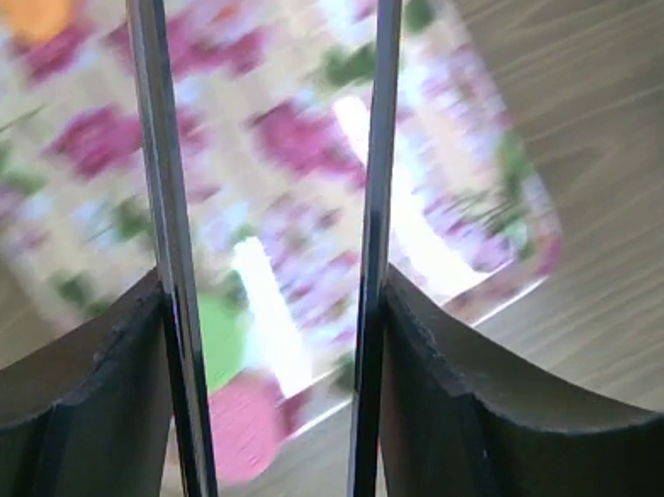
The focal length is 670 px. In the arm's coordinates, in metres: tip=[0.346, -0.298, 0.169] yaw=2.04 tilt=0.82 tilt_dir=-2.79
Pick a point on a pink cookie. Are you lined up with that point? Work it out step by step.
Pink cookie: pixel (247, 414)
Going straight down, the gripper lands at: (235, 216)
Gap right in the image ≈ 0.003 m
Gap up in the image ≈ -0.089 m
Image right, in the arm's axes = (cos(yaw), sin(yaw)) = (cos(2.04), sin(2.04)) = (-0.452, 0.892)
Image up, in the arm's axes = (-sin(yaw), cos(yaw)) = (-0.892, -0.452)
Move = gap right * image right + gap up * image up = 0.003 * (-0.452, 0.892) + (-0.089) * (-0.892, -0.452) = (0.078, 0.043) m
Goal = tip + move = (0.346, -0.298) + (0.078, 0.043) = (0.424, -0.255) m
Distance to move = sqrt(0.078^2 + 0.043^2) = 0.089 m
Lined up (within 0.02 m)? 0.089 >= 0.02, so no
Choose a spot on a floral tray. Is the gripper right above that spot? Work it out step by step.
Floral tray: pixel (31, 122)
Going straight down, the gripper lands at: (235, 216)
Gap right in the image ≈ -0.088 m
Gap up in the image ≈ 0.043 m
Image right, in the arm's axes = (cos(yaw), sin(yaw)) = (cos(2.04), sin(2.04)) = (-0.452, 0.892)
Image up, in the arm's axes = (-sin(yaw), cos(yaw)) = (-0.892, -0.452)
Move = gap right * image right + gap up * image up = -0.088 * (-0.452, 0.892) + 0.043 * (-0.892, -0.452) = (0.001, -0.098) m
Goal = tip + move = (0.346, -0.298) + (0.001, -0.098) = (0.347, -0.396) m
Distance to move = sqrt(0.001^2 + (-0.098)^2) = 0.098 m
Lined up (within 0.02 m)? 0.098 >= 0.02, so no
